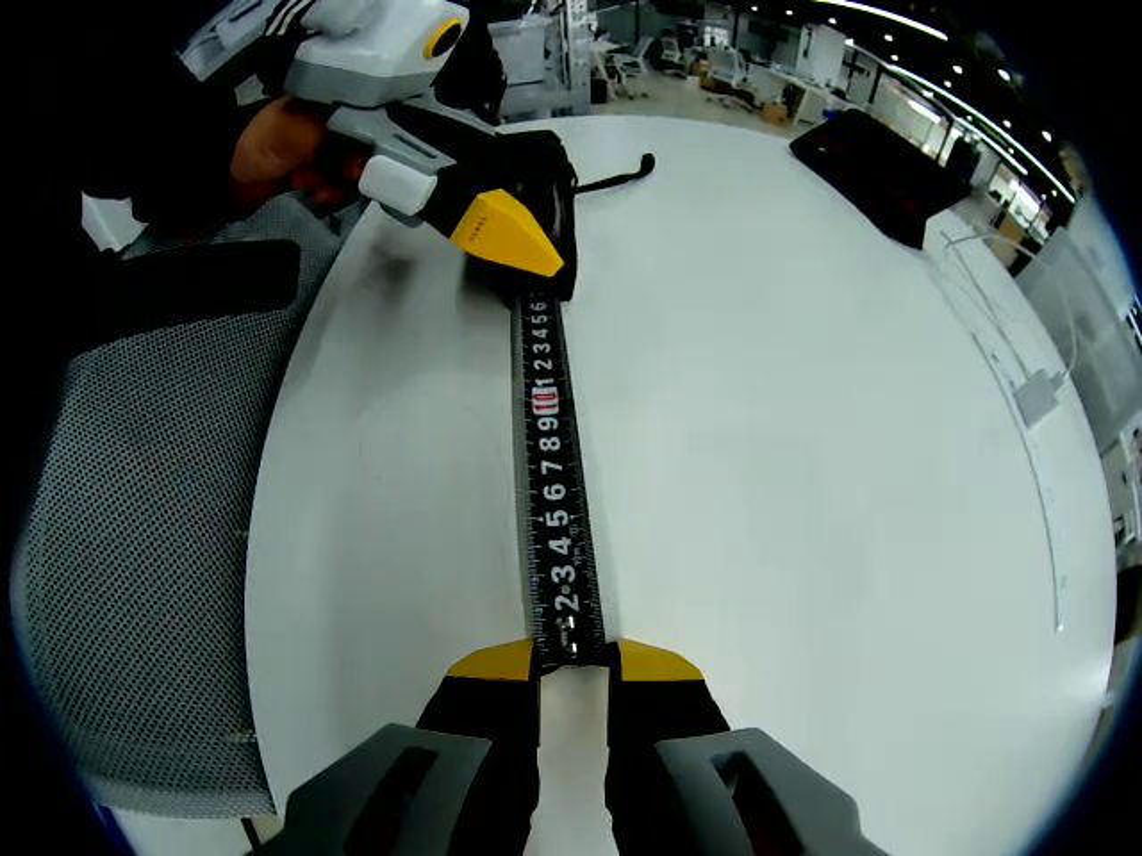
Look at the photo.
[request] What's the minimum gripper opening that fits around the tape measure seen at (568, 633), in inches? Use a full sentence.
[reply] The true width of the tape measure seen at (568, 633) is 0.8 inches.
